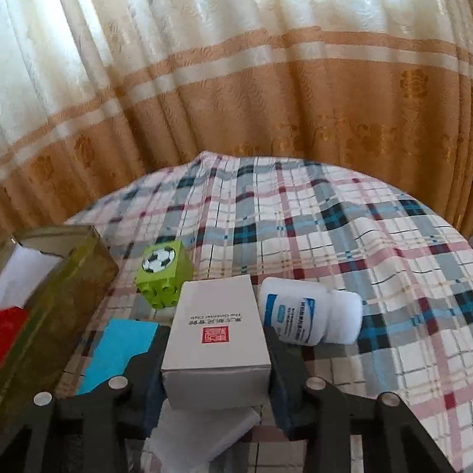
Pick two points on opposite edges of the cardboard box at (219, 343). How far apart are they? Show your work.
Real size: about 3.9 cm
Endpoints: (165, 350), (264, 338)
Size in pixels = sqrt((264 - 165)^2 + (350 - 338)^2) = 100 px
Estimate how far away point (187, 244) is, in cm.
23.7
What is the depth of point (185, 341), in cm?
10.2
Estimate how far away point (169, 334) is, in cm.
10.9
